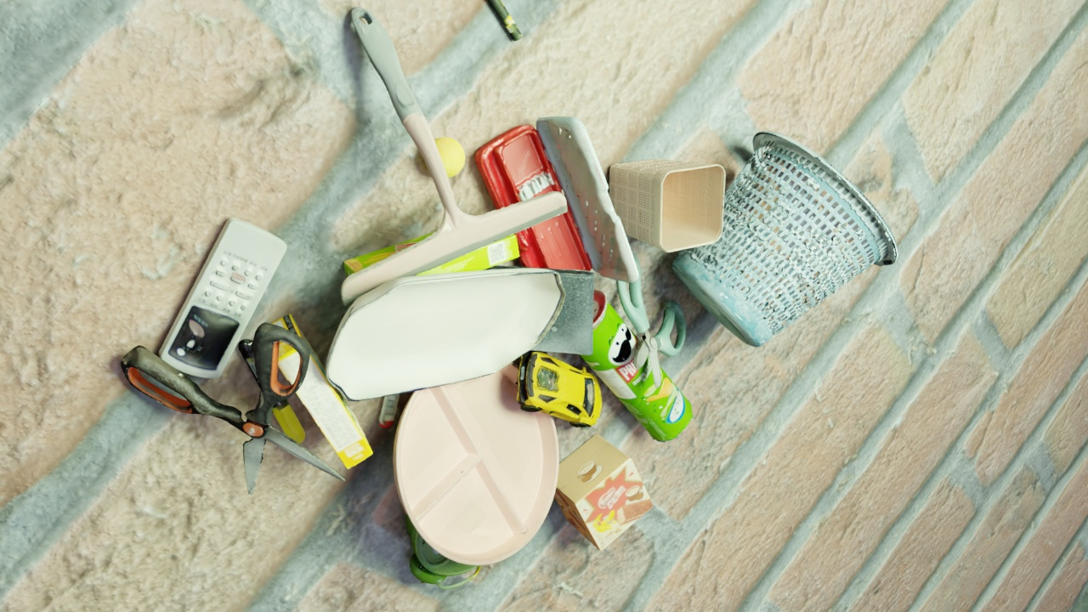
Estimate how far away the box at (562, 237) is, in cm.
83.9
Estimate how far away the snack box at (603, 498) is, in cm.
99.9
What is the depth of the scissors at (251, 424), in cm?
71.0
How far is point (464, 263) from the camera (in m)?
0.77
